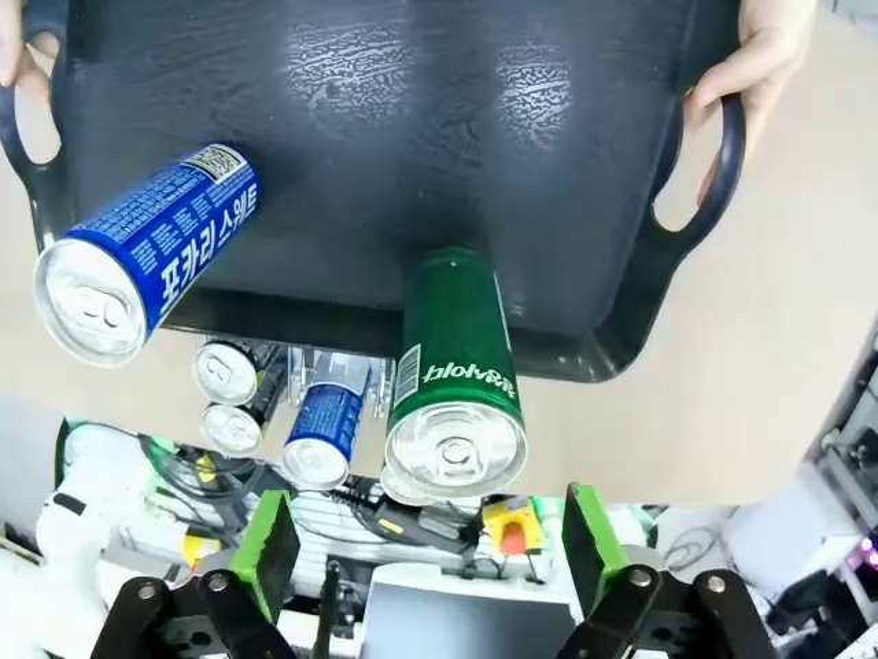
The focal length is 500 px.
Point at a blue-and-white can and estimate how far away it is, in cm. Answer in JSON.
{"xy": [318, 449], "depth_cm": 34.6}
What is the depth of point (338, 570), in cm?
83.2
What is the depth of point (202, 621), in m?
0.083
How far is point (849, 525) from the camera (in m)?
1.335
